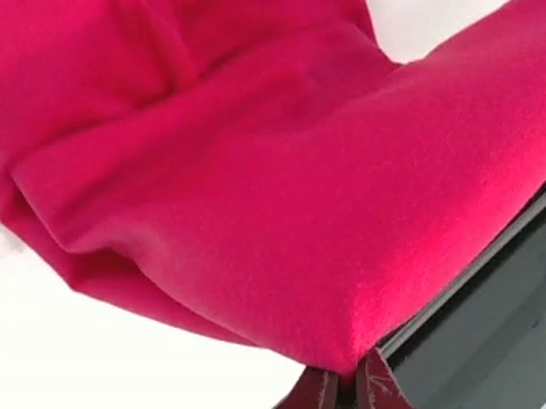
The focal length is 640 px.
- Tell me how far into the scene the surface at (25, 291) sits, measured from the camera. [centimetres]
- The surface at (25, 291) sits about 25.2 cm away.
- I want to know how far the surface at (481, 171) is from the camera. [centimetres]
- 15.2 cm or so.
- Say the depth of the surface at (527, 335). [centimetres]
- 41.6 cm or so.
- how much deeper in the frame is the surface at (541, 318) than the surface at (83, 198)
[centimetres]
- By about 17.6 cm.
- Which object has the greater depth, the surface at (545, 395) or the surface at (439, 232)?
- That would be the surface at (545, 395).
